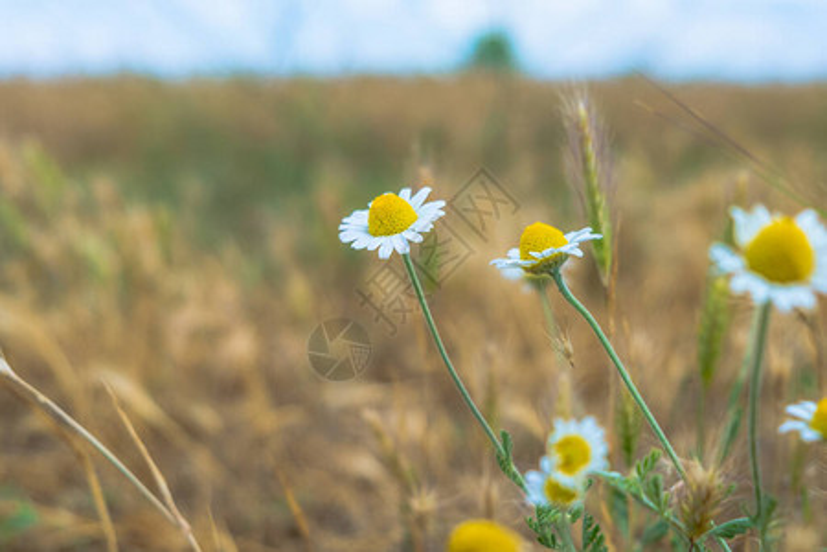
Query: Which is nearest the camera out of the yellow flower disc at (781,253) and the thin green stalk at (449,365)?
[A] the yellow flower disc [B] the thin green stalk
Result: A
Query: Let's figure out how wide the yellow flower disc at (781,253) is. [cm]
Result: 1.1 cm
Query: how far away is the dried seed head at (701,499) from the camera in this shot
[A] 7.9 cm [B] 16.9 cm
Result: B
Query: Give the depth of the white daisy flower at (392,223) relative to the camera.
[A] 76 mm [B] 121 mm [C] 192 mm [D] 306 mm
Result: C
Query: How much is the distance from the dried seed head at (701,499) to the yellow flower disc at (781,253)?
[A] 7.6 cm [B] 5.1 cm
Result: B
